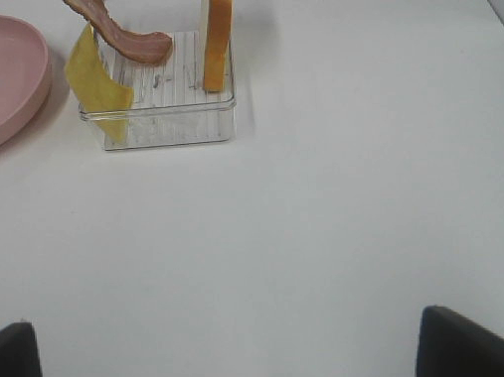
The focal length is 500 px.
**Along the gripper's pointing direction, how far is the fingertip plane from the cheese slice at [215, 30]? Tell me briefly.**
About 14 in, forward only.

**From the end effector's own viewpoint, up or down to point at the cheese slice at [215, 30]? Answer in a sentence.**
It has to go up to point at the cheese slice at [215, 30].

